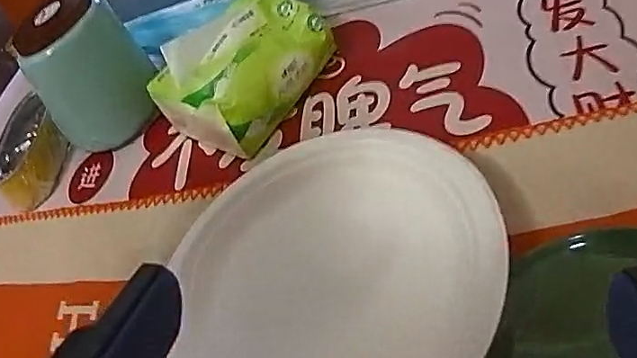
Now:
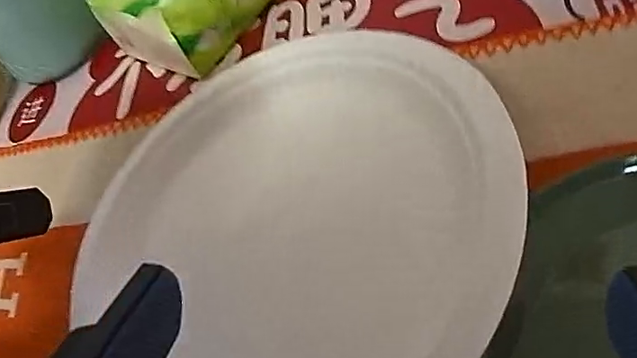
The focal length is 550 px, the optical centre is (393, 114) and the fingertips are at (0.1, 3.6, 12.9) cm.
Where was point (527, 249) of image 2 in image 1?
[508, 304]
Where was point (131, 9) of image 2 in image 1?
[190, 100]
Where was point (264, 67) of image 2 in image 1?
[305, 155]
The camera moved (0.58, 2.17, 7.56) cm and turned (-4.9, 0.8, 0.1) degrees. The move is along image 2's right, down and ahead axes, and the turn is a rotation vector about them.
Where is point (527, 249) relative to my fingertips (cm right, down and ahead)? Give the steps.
Same point in image 1: (508, 304)
Lens distortion: too large to triangulate
Depth by eye ≈ 19.8 cm
Right of the camera ≈ 5.0 cm
Down from the camera ≈ 5.1 cm
Offset = (right, down, depth) − fingertips = (5.0, 5.1, 19.8) − (0.1, 3.6, 12.9) = (4.9, 1.5, 6.9) cm
Between the fingers? no
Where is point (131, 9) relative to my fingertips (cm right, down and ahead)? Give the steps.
Same point in image 1: (190, 100)
Lens distortion: too large to triangulate
Depth by eye ≈ 31.2 cm
Right of the camera ≈ -16.4 cm
Down from the camera ≈ -6.6 cm
Offset = (right, down, depth) − fingertips = (-16.4, -6.6, 31.2) − (0.1, 3.6, 12.9) = (-16.5, -10.2, 18.3) cm
Between the fingers? no
